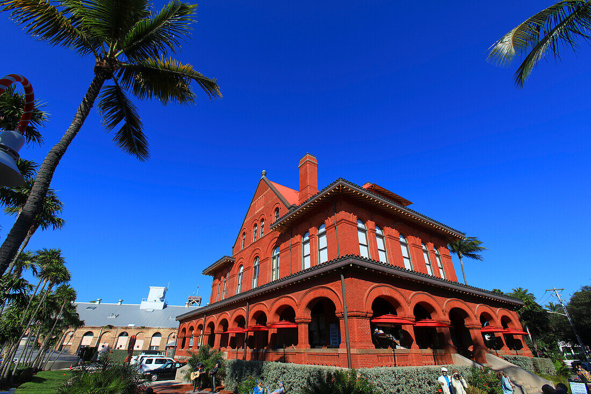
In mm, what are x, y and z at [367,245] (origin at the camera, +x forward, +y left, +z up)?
(15773, -4064, -2770)

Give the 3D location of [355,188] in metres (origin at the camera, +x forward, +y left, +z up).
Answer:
(15.20, -3.30, 0.44)

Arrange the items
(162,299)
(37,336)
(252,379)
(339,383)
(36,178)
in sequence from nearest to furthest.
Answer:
(36,178) → (339,383) → (252,379) → (37,336) → (162,299)

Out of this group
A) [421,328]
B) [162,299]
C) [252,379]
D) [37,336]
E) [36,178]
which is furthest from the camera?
[162,299]

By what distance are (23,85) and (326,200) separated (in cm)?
1342

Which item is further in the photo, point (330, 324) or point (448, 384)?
point (330, 324)

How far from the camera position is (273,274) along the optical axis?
66.4 feet

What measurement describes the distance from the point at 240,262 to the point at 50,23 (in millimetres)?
20982

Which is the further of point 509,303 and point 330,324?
point 509,303

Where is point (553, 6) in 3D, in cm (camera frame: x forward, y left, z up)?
(828, -766, 566)

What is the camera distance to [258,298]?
17828 mm

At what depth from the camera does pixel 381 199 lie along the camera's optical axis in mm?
16281

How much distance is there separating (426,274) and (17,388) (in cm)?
2381

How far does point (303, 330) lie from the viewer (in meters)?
13.6

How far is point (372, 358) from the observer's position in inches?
439

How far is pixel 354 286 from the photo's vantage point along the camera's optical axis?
12094 mm

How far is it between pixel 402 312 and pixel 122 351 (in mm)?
42917

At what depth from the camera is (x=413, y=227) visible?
1911cm

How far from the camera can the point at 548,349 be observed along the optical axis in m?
38.6

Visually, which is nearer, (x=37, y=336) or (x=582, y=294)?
(x=37, y=336)

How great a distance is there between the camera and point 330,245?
50.0ft

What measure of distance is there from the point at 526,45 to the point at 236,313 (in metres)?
20.6

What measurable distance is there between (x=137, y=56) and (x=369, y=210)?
13.6 m
